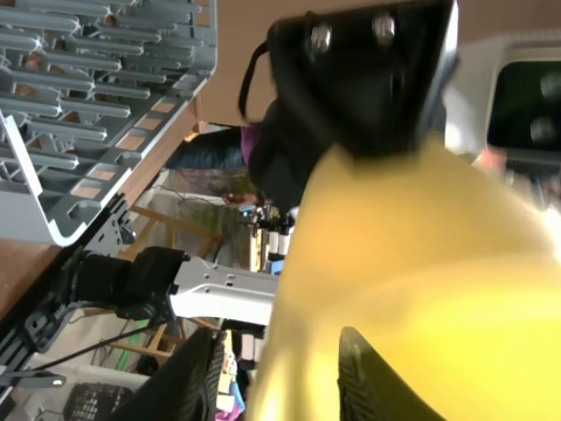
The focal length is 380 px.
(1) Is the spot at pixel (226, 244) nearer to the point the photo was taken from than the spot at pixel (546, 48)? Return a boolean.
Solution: false
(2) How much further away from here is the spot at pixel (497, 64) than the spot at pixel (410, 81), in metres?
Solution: approximately 0.029 metres
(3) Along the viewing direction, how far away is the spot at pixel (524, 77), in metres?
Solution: approximately 0.150 metres
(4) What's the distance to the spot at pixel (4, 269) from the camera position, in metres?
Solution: approximately 0.400 metres
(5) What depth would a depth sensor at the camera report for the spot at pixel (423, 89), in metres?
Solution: approximately 0.122 metres
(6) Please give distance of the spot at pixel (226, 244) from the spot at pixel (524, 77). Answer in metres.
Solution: approximately 2.730 metres
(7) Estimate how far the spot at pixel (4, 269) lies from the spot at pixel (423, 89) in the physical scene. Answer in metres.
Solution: approximately 0.451 metres
